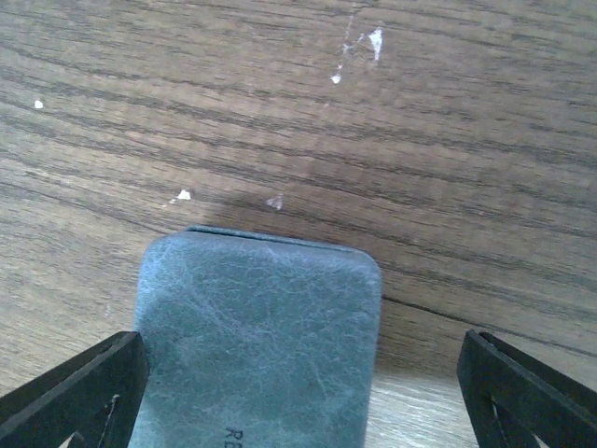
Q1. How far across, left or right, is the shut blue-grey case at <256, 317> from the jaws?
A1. I'd say 0.5 in left.

